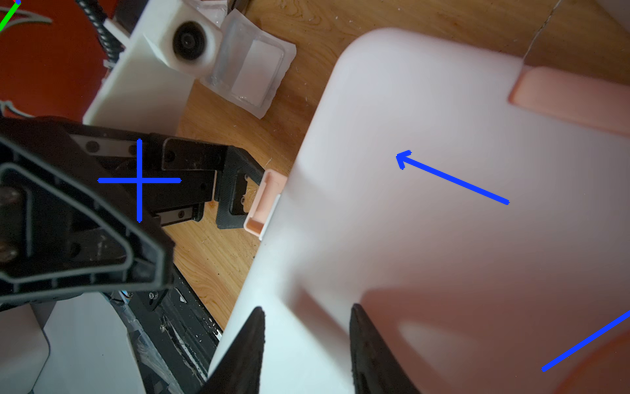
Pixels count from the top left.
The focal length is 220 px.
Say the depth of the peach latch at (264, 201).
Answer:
147 millimetres.
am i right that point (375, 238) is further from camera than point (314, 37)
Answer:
No.
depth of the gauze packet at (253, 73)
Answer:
301 millimetres.
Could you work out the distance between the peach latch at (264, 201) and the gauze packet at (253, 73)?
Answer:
224 millimetres.
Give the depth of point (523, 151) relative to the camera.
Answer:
77 millimetres.
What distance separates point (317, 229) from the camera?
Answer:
105 millimetres.
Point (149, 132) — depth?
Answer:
142 millimetres.
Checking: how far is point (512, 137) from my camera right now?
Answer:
79 millimetres.
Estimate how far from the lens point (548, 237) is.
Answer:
75 millimetres.
